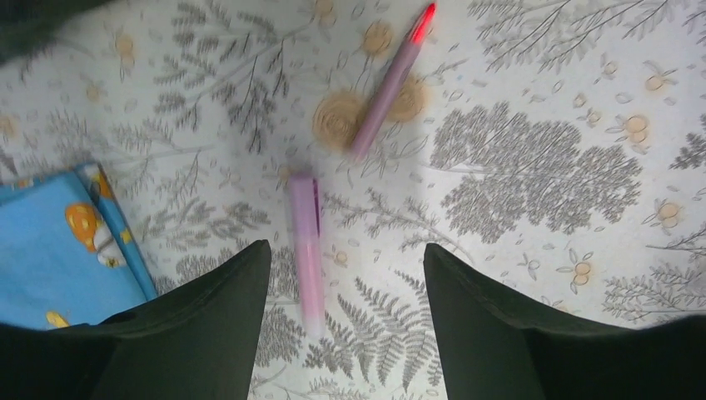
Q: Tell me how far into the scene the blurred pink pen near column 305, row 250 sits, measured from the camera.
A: 23.8 centimeters.
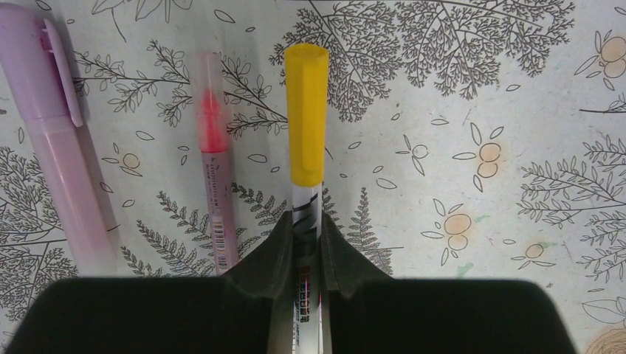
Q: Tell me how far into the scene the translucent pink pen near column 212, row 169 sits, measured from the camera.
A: 13.5 centimeters.
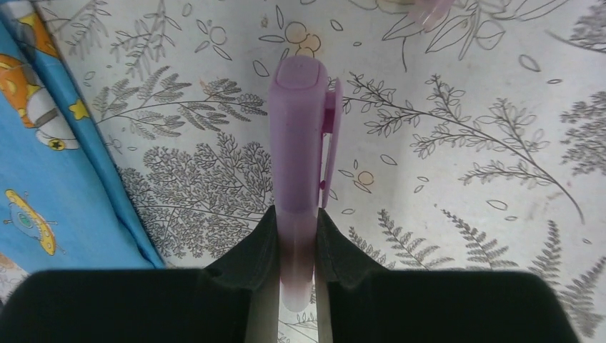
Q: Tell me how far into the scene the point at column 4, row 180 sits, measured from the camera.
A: 20.3 centimeters.
